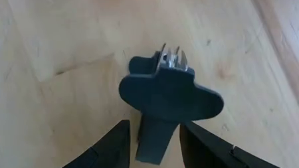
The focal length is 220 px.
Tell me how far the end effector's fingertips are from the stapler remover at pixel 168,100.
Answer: 3.0 cm
